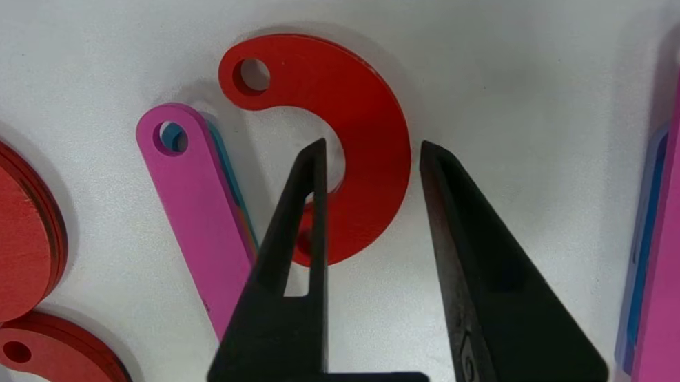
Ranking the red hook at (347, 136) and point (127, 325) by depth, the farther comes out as point (127, 325).
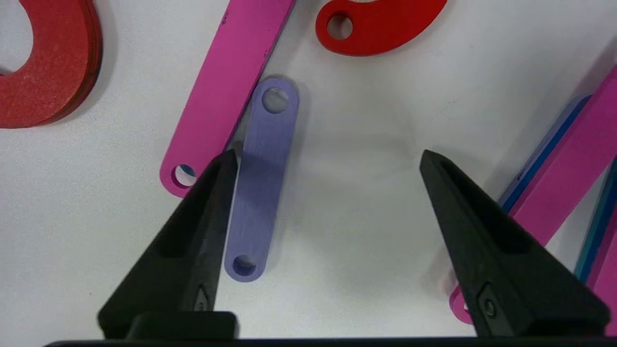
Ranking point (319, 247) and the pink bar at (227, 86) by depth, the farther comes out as point (319, 247).
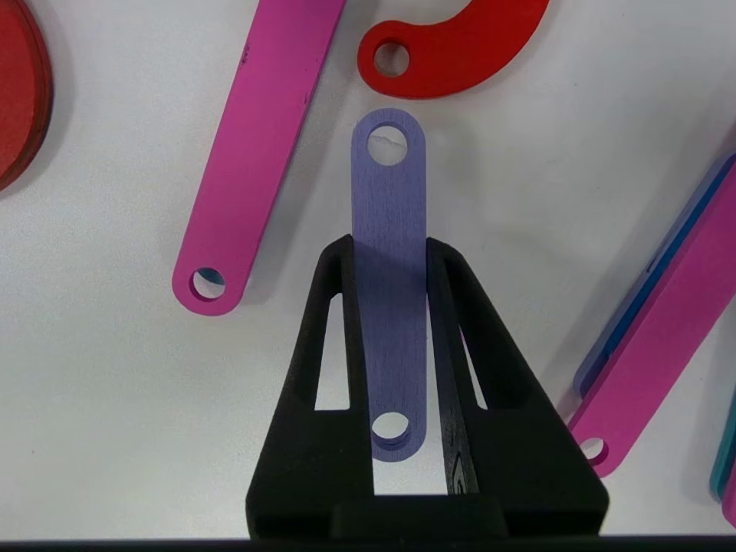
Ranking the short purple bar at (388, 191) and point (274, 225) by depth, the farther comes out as point (274, 225).
